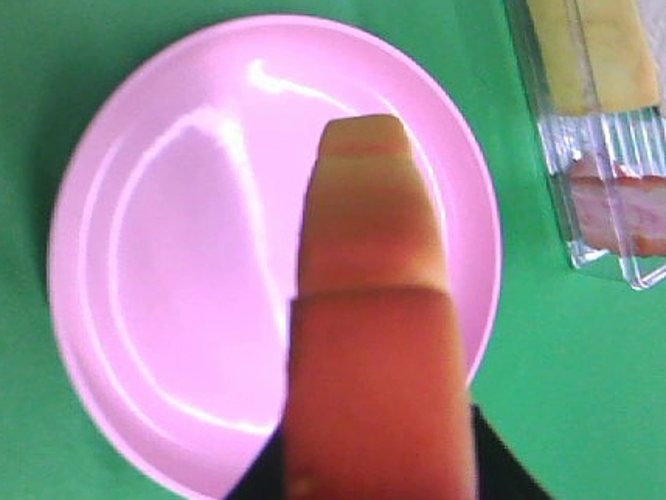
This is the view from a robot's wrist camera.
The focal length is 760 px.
Q1. Which is nearest the camera out of the surface at (578, 163) and the bare plate at pixel (179, 263)? Answer in JSON.
A1. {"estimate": "bare plate at pixel (179, 263)"}

Q2. Which is nearest the camera out of the surface at (287, 204) and the surface at (292, 457)? Answer in JSON.
A2. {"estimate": "surface at (292, 457)"}

Q3. Which is nearest the camera out of the surface at (511, 480) and the surface at (112, 185)? Answer in JSON.
A3. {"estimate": "surface at (511, 480)"}

